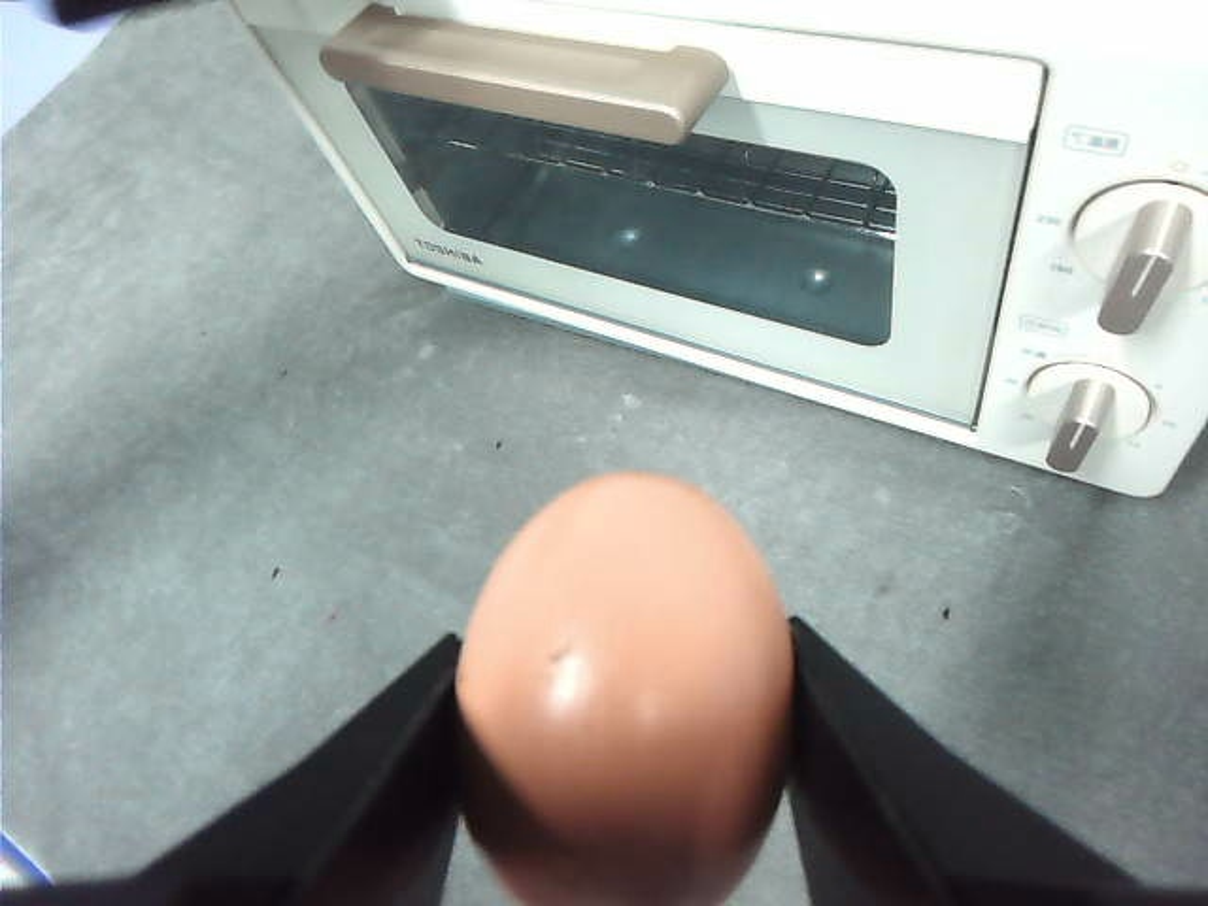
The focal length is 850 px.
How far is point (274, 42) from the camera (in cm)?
33.6
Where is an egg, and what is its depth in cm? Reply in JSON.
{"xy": [627, 661], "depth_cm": 8.8}
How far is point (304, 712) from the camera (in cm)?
37.0
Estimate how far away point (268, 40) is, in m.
0.336
